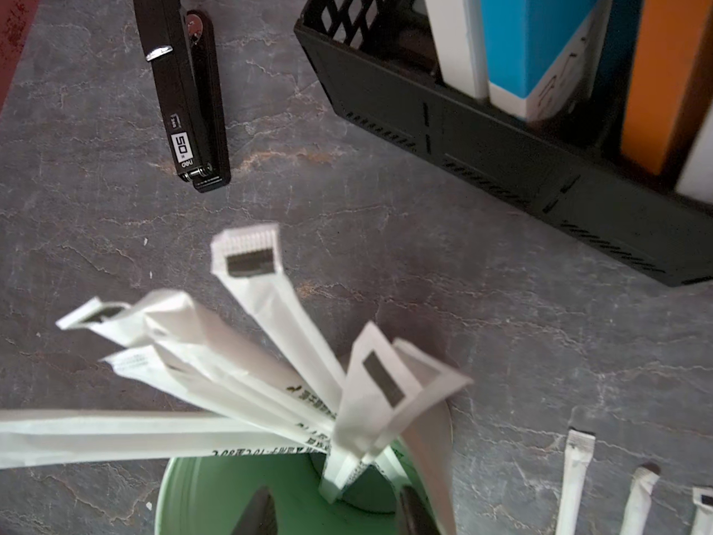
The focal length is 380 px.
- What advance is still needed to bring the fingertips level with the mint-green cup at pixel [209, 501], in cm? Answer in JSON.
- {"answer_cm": 4.2}
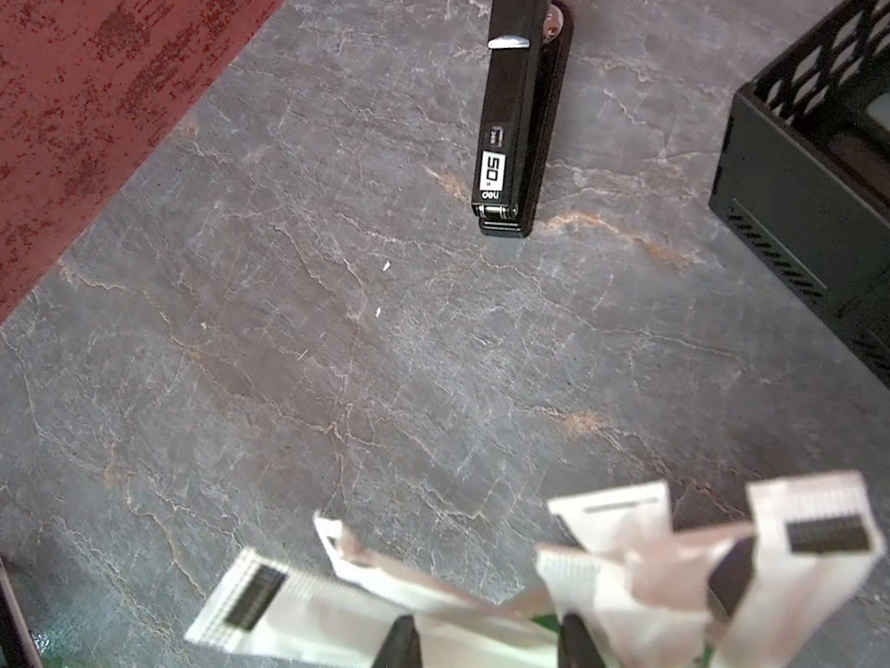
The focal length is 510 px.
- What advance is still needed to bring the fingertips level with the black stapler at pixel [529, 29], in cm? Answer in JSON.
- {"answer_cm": 26.1}
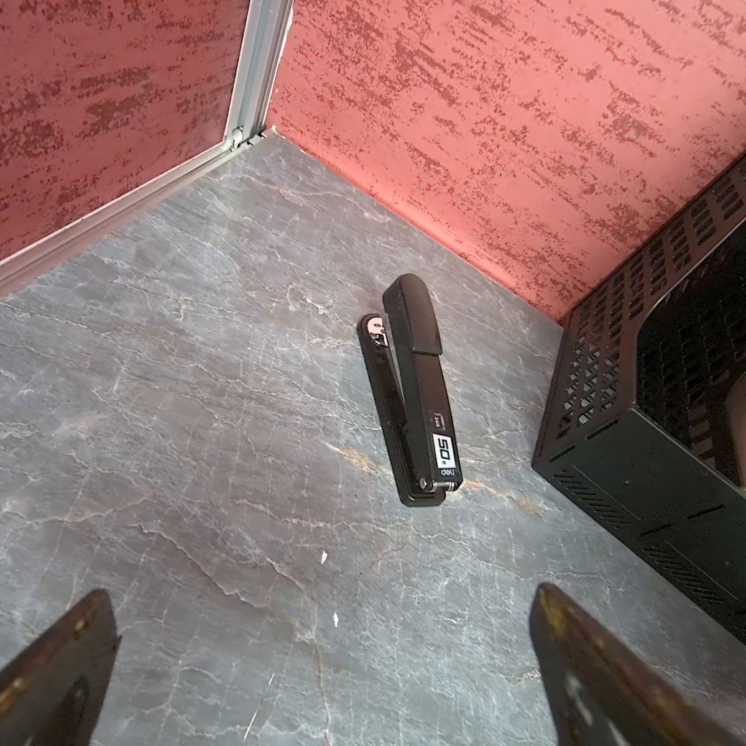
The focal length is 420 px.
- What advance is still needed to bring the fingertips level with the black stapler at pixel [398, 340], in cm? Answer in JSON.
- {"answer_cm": 20.6}
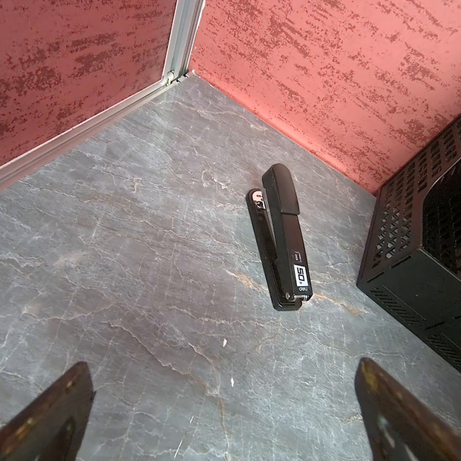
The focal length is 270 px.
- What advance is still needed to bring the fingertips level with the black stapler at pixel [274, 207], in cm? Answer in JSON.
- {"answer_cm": 20.3}
